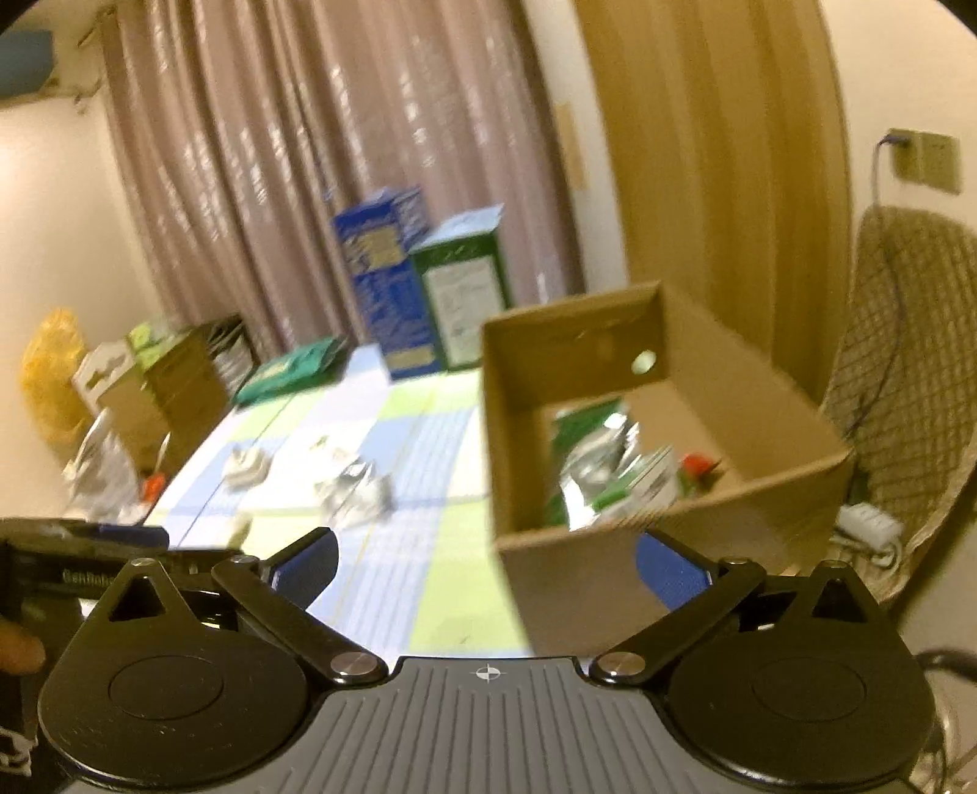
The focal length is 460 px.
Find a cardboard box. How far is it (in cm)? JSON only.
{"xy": [378, 233], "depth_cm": 55.8}
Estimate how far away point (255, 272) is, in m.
1.53
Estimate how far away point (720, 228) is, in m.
0.66
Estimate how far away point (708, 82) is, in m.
0.52
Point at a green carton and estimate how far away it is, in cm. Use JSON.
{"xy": [459, 263], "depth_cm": 56.8}
